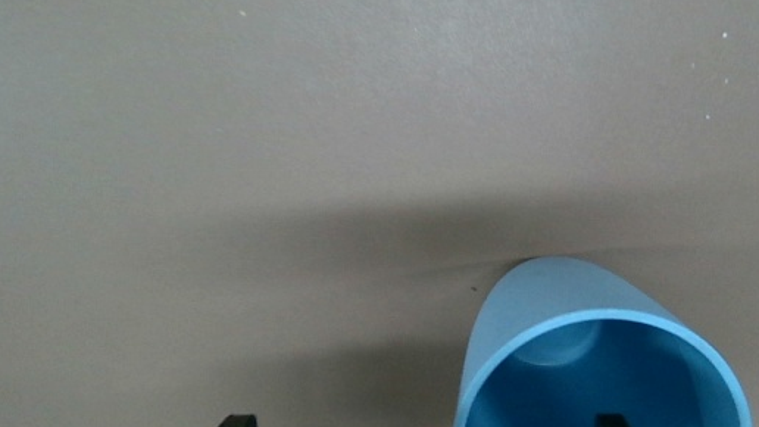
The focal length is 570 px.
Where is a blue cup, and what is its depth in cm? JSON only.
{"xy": [571, 345], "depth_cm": 24.6}
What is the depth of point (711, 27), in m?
0.22
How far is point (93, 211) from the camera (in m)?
0.23
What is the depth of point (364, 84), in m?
0.23
